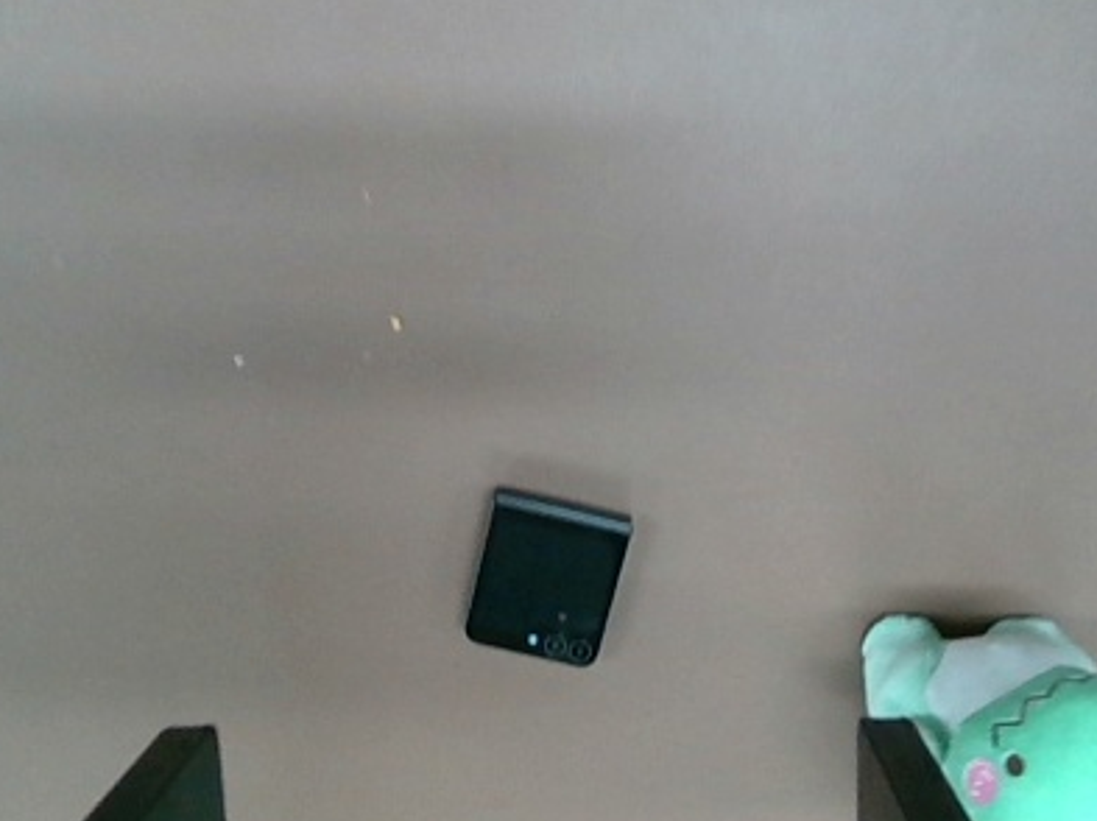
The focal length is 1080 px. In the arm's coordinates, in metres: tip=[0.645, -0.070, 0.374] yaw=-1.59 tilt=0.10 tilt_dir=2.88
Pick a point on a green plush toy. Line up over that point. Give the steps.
Green plush toy: at (1062, 760)
Where the gripper would land: (600, 309)
Error right in the picture ≈ 0.176 m
Error up in the picture ≈ -0.149 m
Picture right, in the arm's axes = (cos(yaw), sin(yaw)) = (cos(-1.59), sin(-1.59)) = (-0.019, -1.000)
Picture up, in the arm's axes = (-sin(yaw), cos(yaw)) = (1.000, -0.019)
Move = error right × picture right + error up × picture up = 0.176 × (-0.019, -1.000) + (-0.149) × (1.000, -0.019) = (-0.152, -0.173) m
Goal = tip + move = (0.645, -0.070) + (-0.152, -0.173) = (0.493, -0.243) m
Length of the move = √((-0.152)² + (-0.173)²) = 0.230 m
Lined up before moving (within 0.02 m)? 0.230 ≥ 0.02, so no
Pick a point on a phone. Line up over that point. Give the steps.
Phone: at (554, 554)
Where the gripper would land: (600, 309)
Error right in the picture ≈ -0.026 m
Error up in the picture ≈ -0.124 m
Picture right, in the arm's axes = (cos(yaw), sin(yaw)) = (cos(-1.59), sin(-1.59)) = (-0.019, -1.000)
Picture up, in the arm's axes = (-sin(yaw), cos(yaw)) = (1.000, -0.019)
Move = error right × picture right + error up × picture up = -0.026 × (-0.019, -1.000) + (-0.124) × (1.000, -0.019) = (-0.124, 0.028) m
Goal = tip + move = (0.645, -0.070) + (-0.124, 0.028) = (0.521, -0.042) m
Length of the move = √((-0.124)² + 0.028²) = 0.127 m
Lined up before moving (within 0.02 m)? 0.127 ≥ 0.02, so no
